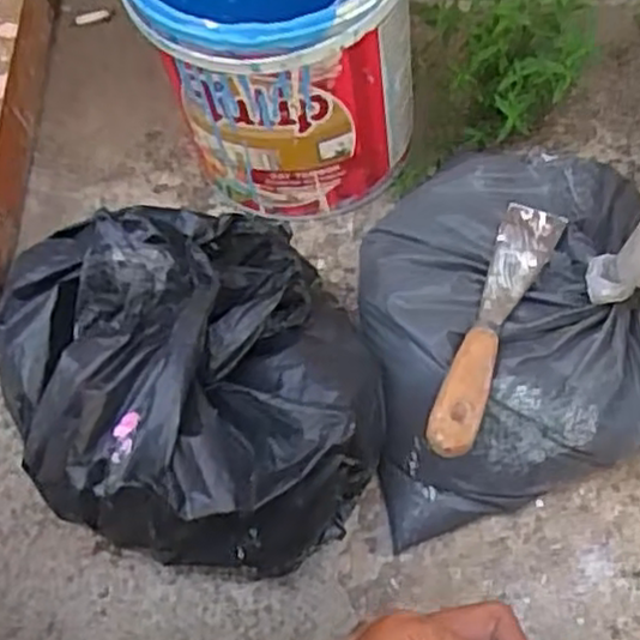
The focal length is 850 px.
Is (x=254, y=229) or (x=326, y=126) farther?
(x=326, y=126)

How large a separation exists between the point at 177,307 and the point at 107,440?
0.270 feet

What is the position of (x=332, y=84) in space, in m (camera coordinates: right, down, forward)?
(0.009, -0.153, 0.545)

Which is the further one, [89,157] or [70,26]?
[70,26]

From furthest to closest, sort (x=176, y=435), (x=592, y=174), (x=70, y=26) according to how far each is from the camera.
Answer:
(x=70, y=26), (x=592, y=174), (x=176, y=435)

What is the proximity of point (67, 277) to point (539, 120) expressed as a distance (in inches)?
15.35

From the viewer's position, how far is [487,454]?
1.604 ft

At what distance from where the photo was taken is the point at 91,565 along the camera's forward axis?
53.7cm

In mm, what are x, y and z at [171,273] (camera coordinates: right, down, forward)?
(-80, -27, 489)

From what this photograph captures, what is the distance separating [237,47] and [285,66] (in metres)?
0.031

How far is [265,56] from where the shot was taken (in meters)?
0.491

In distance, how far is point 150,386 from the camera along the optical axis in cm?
46.5

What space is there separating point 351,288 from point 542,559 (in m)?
0.230

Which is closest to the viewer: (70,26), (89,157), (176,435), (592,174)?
(176,435)

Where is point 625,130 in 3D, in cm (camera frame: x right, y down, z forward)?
(24.9, -15.6, 65.9)

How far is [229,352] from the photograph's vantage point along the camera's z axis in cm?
49.1

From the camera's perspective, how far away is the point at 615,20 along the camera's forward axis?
709 mm

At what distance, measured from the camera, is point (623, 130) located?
65.9 cm

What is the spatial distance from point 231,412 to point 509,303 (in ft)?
0.565

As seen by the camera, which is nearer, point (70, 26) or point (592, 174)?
point (592, 174)

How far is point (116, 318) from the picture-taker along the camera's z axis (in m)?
0.486

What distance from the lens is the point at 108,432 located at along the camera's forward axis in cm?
46.2

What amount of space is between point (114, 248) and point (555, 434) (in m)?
0.262
